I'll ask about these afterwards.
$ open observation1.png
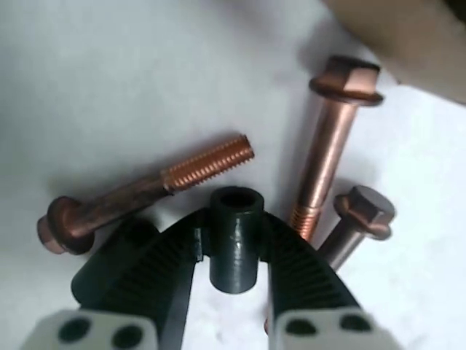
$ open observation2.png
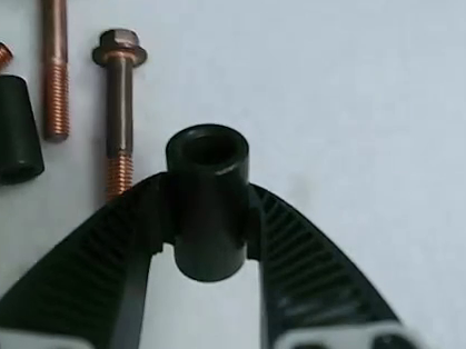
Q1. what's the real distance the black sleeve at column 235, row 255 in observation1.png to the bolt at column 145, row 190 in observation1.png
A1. That's roughly 3.7 cm.

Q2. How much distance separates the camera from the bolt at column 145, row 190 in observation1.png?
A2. About 10.5 cm.

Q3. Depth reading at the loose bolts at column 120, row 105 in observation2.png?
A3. 18.2 cm from the camera.

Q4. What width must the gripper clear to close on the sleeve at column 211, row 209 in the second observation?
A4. Close to 2.2 cm.

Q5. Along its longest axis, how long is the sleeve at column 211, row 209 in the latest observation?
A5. My estimate is 4.2 cm.

